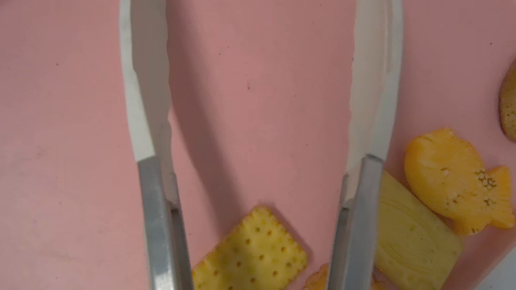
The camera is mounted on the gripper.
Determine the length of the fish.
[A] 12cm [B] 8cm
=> B
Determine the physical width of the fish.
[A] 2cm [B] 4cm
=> B
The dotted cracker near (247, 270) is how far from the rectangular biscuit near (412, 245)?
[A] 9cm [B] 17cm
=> A
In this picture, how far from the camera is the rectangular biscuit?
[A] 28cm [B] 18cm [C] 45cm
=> B
